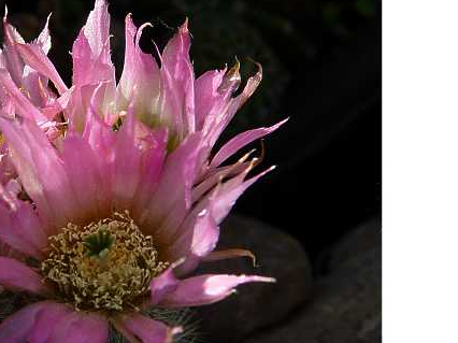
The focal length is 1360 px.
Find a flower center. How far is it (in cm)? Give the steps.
Location: (102, 263)
Edge pixels: (41, 263), (168, 263)
Span in pixels = 168 - 41 = 127 px
True span ≈ 3.6 cm
Depth = focal length * true span / span in pixels = 1360 * 3.6 / 127 = 38.6 cm
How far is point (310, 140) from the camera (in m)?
0.62
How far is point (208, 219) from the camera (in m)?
0.36
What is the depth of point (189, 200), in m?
0.37
